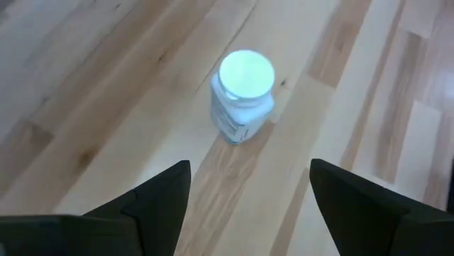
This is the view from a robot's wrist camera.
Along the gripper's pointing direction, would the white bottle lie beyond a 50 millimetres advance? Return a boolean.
True
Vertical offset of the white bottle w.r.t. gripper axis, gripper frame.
33 millimetres up.
